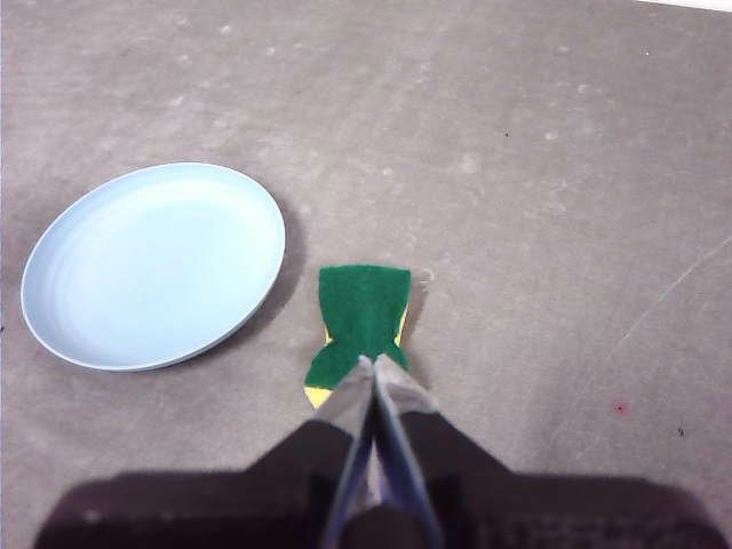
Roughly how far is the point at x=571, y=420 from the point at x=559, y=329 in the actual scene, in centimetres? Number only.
6.6

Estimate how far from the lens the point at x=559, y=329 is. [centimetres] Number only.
37.2

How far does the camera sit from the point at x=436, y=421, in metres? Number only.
0.097

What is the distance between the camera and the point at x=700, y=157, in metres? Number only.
0.461

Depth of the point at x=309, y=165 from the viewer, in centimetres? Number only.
48.5

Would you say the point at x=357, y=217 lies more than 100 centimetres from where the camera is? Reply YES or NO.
NO

